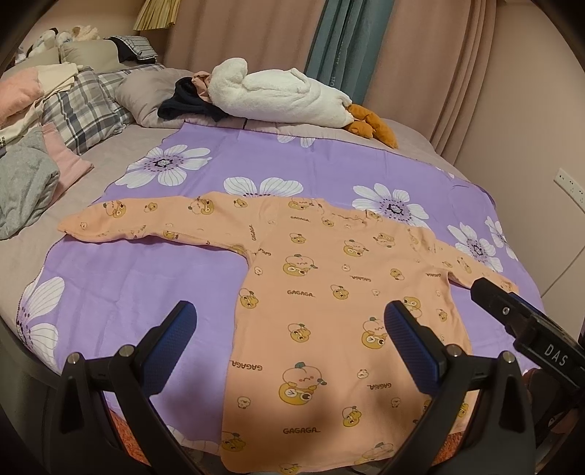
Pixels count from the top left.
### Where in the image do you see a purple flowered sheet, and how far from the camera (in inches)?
(146, 263), 10 inches

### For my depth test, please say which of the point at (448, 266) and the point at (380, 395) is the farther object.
the point at (448, 266)

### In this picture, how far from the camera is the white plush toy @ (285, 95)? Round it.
23 inches

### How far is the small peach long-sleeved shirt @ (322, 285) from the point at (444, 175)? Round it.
29 inches

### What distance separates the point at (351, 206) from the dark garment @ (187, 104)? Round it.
25 inches

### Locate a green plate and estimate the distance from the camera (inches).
not visible

